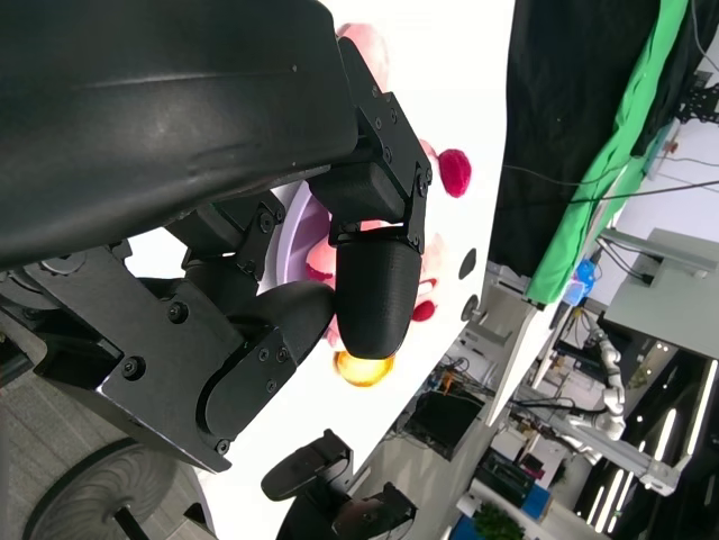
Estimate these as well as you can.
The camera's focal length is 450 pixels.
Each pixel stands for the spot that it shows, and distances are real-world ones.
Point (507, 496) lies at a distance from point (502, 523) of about 28.8 cm.
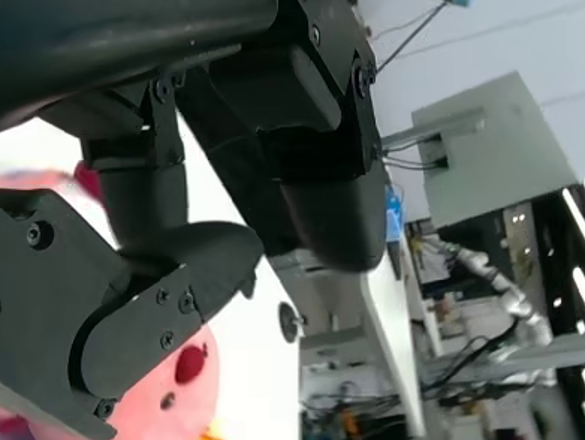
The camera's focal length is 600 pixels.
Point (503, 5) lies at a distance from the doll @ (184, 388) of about 208.8 cm.
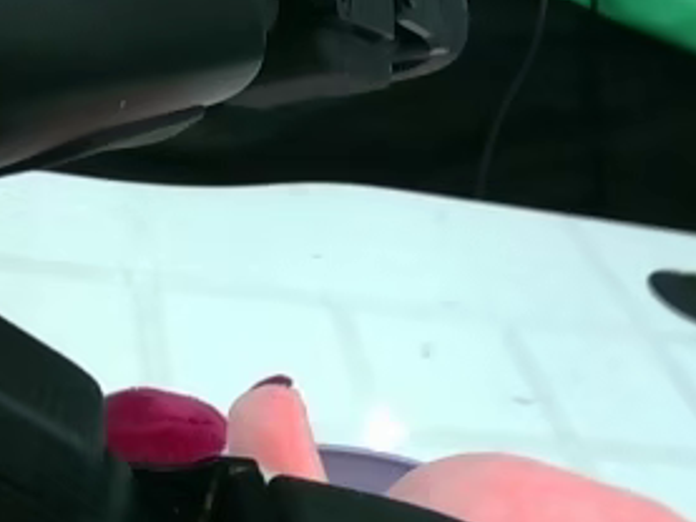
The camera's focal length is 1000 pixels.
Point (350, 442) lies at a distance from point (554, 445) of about 9.8 cm.
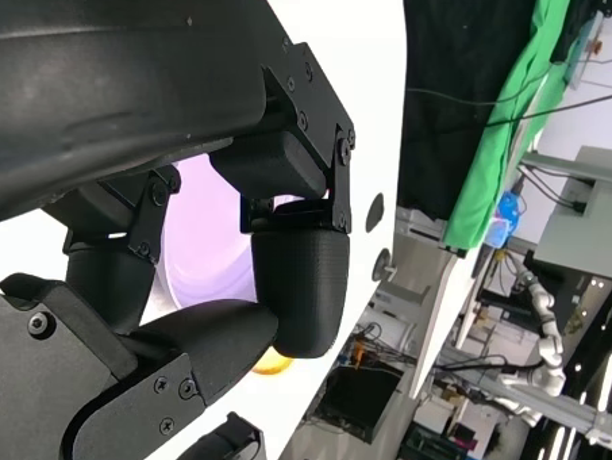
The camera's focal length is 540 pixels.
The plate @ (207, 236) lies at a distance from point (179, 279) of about 3.8 cm.
